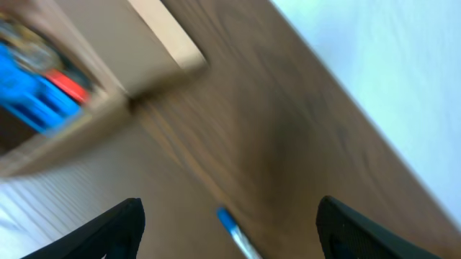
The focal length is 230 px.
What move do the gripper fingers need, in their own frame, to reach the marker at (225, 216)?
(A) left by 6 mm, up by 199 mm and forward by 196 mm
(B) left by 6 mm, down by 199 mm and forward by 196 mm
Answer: (B) left by 6 mm, down by 199 mm and forward by 196 mm
